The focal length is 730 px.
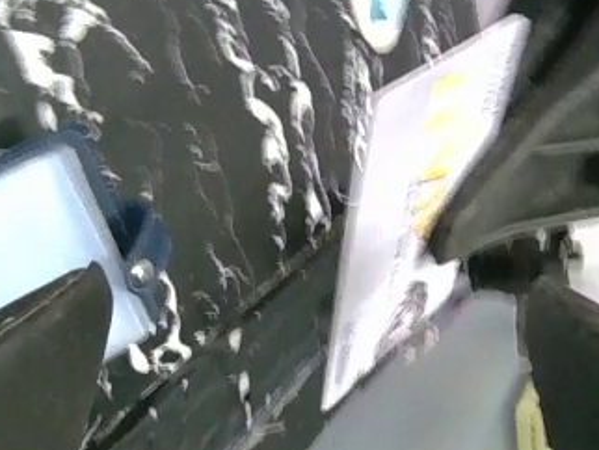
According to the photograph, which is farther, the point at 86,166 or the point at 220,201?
the point at 220,201

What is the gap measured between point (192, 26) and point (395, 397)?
37.2 centimetres

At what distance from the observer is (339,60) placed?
0.532 meters

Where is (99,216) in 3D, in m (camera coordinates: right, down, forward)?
(-0.085, -0.004, 0.314)

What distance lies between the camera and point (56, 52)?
33.3 cm

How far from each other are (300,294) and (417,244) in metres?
0.345

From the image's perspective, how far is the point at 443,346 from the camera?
713 mm

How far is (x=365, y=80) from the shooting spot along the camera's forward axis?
56.2cm

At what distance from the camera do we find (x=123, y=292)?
1.060 feet

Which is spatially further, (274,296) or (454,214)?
(274,296)

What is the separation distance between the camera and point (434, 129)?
0.145 m

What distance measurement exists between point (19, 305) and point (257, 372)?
366 mm

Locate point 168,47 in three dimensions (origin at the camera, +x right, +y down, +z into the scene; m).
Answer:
(-0.070, -0.096, 0.390)

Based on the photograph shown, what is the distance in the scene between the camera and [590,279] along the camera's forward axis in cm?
50.9

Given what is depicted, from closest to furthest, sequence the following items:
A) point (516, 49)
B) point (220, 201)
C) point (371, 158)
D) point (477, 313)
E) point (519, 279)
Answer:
1. point (371, 158)
2. point (516, 49)
3. point (220, 201)
4. point (519, 279)
5. point (477, 313)

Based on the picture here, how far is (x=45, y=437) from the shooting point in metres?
0.114

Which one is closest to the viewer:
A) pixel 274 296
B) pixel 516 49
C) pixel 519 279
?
pixel 516 49

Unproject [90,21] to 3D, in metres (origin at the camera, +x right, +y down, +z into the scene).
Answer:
(-0.100, -0.098, 0.347)

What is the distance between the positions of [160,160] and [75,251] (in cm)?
9.3

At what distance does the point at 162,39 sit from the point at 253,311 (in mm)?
178

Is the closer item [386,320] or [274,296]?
[386,320]

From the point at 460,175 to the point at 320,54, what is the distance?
36.2 centimetres

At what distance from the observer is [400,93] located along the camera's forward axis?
12.9cm
